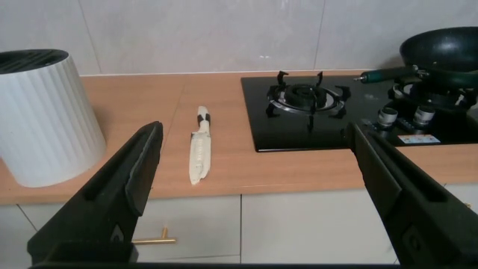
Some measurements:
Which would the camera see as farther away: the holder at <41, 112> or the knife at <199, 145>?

knife

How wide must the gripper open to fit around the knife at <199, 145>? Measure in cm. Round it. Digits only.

4

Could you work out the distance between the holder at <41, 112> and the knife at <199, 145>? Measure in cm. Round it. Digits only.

25

